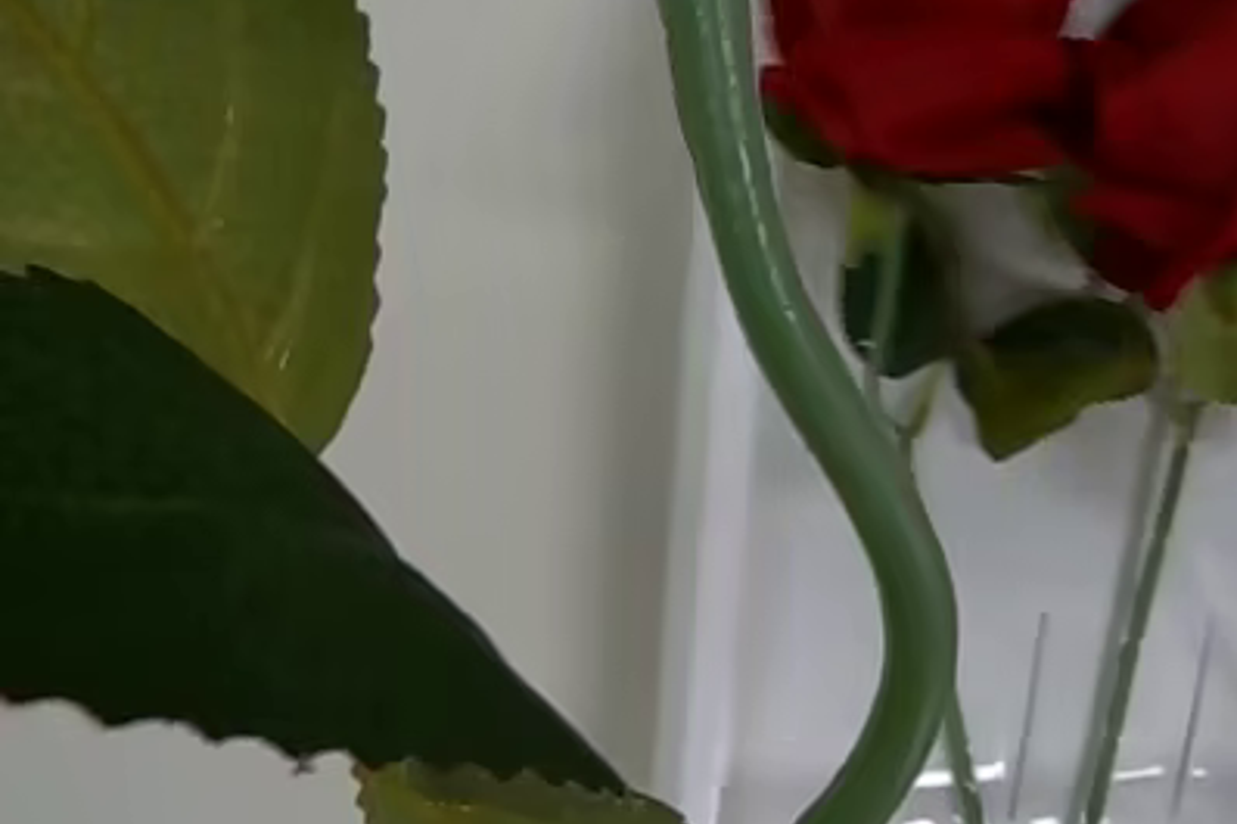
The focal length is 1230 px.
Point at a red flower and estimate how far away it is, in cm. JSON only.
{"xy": [930, 29], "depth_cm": 26.2}
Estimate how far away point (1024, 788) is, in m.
0.40
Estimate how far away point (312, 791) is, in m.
0.37
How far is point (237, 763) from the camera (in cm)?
36.0
